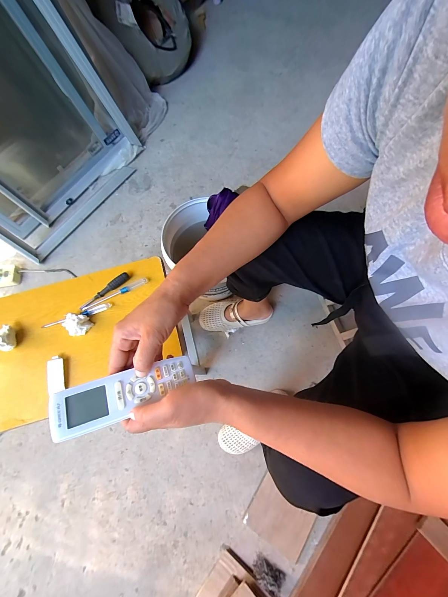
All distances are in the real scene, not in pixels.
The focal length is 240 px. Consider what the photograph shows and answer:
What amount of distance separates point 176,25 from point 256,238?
1.439m

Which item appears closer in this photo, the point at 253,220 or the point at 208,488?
the point at 253,220

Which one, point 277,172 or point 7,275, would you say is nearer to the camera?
point 277,172

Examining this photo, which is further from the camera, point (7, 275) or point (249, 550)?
point (7, 275)

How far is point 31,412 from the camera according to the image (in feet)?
1.248

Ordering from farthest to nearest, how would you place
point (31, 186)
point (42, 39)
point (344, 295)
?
point (31, 186), point (42, 39), point (344, 295)

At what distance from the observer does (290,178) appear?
11.80 inches

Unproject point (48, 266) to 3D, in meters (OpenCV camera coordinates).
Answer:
(-0.693, -0.127, 0.934)

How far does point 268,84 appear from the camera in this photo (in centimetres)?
124.1

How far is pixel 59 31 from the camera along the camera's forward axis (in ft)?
2.445

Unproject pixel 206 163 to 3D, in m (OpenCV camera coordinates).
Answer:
(-0.079, -0.605, 1.062)

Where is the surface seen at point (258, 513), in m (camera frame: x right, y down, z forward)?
(0.100, 0.615, 0.675)

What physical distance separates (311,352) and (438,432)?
60.2 centimetres

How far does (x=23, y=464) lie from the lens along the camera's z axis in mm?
726

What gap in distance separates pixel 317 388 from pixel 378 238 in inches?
10.26

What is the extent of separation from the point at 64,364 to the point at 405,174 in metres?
0.511

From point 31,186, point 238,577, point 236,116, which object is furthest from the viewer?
point 31,186

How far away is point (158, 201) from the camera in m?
1.020

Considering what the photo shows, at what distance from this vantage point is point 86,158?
1.037m

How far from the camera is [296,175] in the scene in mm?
290

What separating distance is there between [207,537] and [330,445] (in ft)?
2.273

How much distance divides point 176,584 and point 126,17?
1.987m

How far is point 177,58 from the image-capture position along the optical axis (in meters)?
1.153
